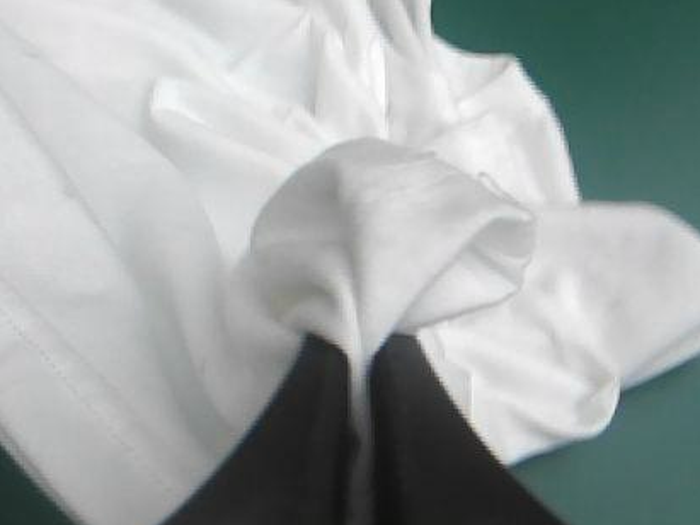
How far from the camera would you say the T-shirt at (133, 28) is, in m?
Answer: It's 0.352 m away.
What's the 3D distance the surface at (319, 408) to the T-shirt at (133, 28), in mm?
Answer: Looks like 294 mm.
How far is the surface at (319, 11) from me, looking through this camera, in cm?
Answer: Roughly 36.5 cm.
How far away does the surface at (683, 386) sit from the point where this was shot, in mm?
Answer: It's roughly 324 mm from the lens.
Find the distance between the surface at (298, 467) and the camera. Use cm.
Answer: The depth is 8.6 cm.
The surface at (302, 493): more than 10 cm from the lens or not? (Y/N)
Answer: N
